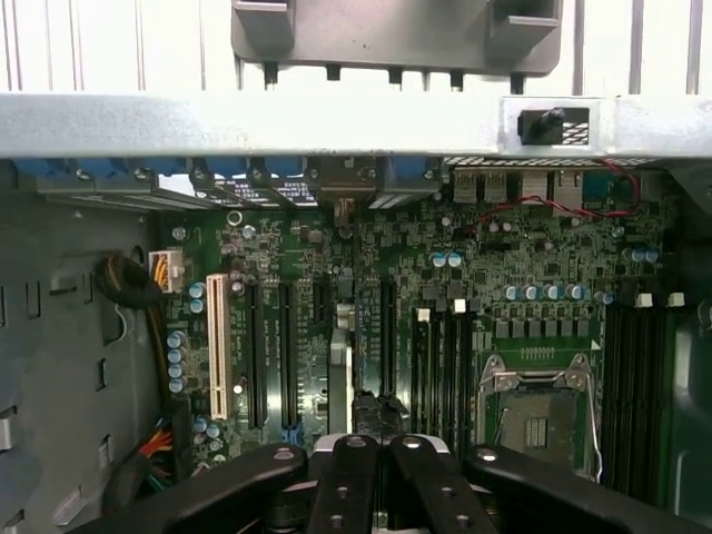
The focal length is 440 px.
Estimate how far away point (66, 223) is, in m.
0.182
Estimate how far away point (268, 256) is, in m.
0.266
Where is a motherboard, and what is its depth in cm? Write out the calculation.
Position in the image: (458, 303)
Opposite edges: (166, 314), (605, 326)
Size in pixels = √((605 - 166)² + (326 - 314)²) = 439 px
Actual size ≈ 27.5 cm
Depth = focal length × actual size / size in pixels = 440 × 27.5 / 439 = 27.6 cm
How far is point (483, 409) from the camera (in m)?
0.277
